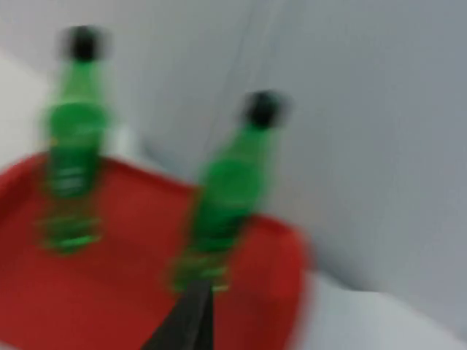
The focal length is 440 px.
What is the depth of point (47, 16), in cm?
67.2
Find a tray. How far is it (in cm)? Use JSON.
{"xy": [103, 297], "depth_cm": 45.8}
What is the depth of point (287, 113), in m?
0.510
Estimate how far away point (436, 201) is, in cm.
46.2
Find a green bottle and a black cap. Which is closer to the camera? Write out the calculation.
Green bottle: pixel (76, 117), depth ≈ 37.1 cm
Black cap: pixel (83, 44), depth ≈ 33.2 cm
Compare the depths: 33.2 < 37.1
Closer to the camera: black cap
